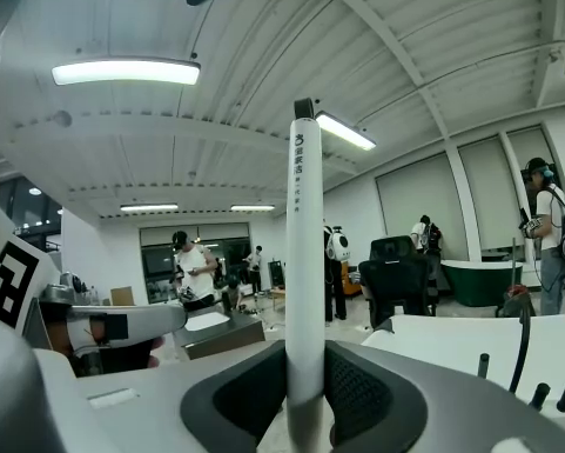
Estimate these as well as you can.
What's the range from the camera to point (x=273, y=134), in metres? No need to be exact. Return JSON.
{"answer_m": 2.5}

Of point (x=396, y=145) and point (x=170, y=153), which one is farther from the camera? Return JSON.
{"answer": "point (x=396, y=145)"}

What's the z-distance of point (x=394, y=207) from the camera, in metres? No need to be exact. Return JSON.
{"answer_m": 3.2}

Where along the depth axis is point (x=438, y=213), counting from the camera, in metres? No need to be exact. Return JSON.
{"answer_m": 2.4}

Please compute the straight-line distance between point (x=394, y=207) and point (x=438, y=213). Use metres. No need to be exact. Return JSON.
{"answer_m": 0.9}

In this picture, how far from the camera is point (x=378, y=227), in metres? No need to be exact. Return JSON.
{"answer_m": 3.4}

